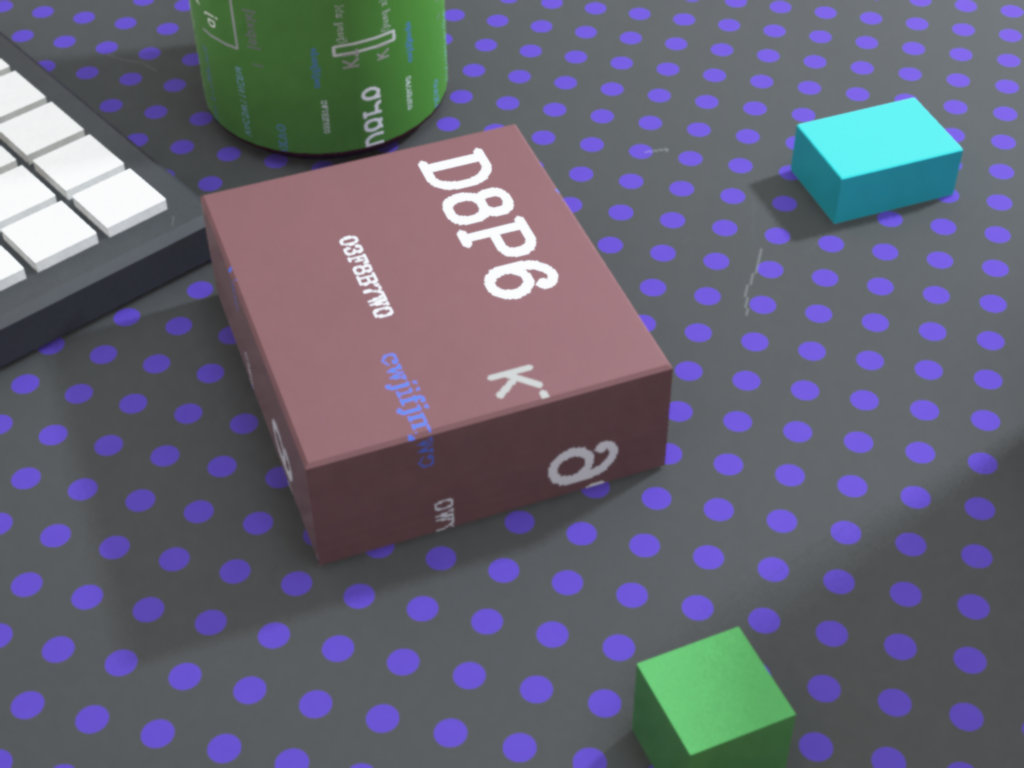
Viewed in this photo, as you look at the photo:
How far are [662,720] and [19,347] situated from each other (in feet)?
0.579

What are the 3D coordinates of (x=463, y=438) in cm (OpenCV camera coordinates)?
(-1.0, 1.1, 31.9)

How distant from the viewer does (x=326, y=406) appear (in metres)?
0.320

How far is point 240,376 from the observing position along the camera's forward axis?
1.211 feet

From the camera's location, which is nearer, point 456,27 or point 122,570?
point 122,570

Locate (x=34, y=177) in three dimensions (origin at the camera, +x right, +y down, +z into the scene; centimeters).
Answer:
(-11.6, -5.0, 39.5)

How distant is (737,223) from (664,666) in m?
0.153

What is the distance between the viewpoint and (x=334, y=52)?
0.400 metres

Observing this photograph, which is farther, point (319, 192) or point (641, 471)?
point (319, 192)

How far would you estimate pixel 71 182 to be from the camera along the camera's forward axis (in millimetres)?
393

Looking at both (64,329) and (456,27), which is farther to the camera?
(456,27)

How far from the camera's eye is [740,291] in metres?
0.388

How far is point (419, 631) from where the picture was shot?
318 millimetres

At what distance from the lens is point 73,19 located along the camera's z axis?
0.477 metres

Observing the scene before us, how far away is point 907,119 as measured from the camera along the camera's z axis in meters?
0.413

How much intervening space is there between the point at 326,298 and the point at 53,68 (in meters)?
0.164
